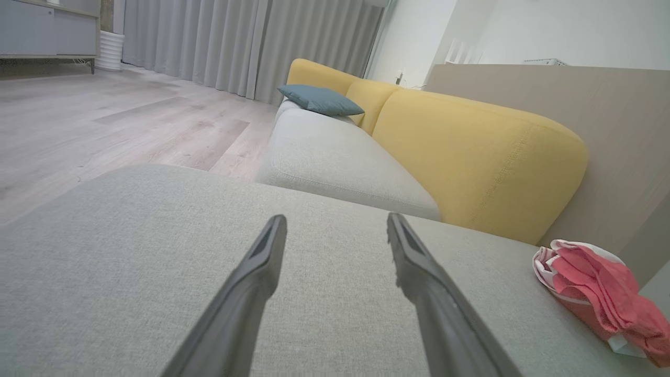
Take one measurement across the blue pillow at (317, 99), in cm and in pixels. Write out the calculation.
Real size ≈ 64.7 cm
Edges: (278, 88), (363, 112)
Size in the image = sqrt((363 - 278)^2 + (112 - 88)^2) = 88 px
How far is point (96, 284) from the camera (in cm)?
21.3
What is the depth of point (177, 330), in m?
0.201
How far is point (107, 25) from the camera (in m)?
2.485
